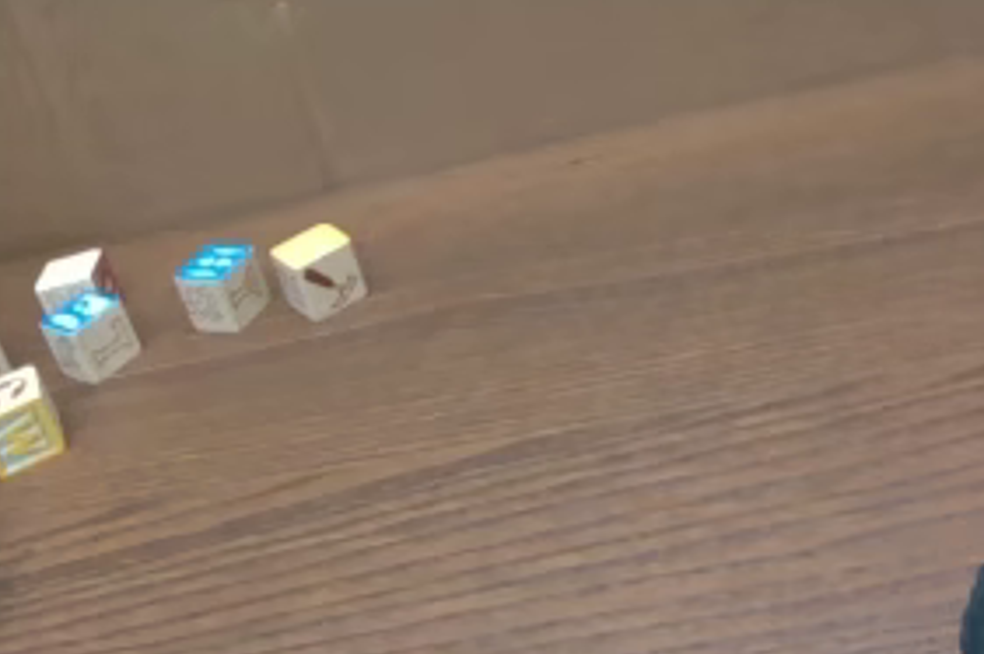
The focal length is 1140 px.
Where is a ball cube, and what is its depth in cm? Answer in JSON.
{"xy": [218, 278], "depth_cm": 52.7}
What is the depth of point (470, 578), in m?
0.35
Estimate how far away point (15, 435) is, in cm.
47.6
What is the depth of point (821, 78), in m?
0.60
